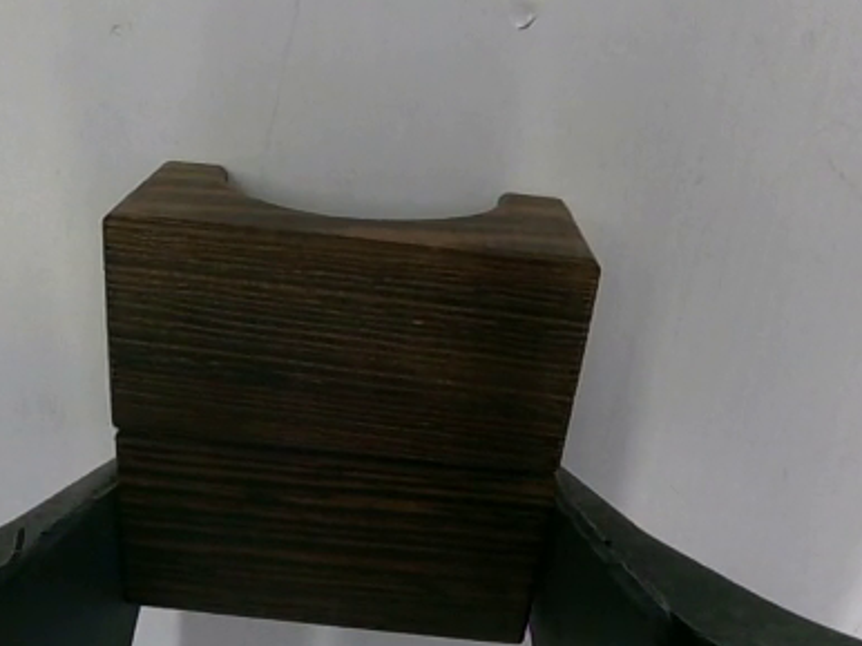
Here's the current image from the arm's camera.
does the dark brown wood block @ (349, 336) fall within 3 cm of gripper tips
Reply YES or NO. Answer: NO
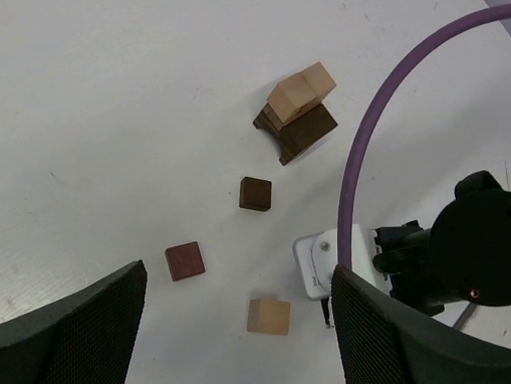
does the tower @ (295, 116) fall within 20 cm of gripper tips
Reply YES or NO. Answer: NO
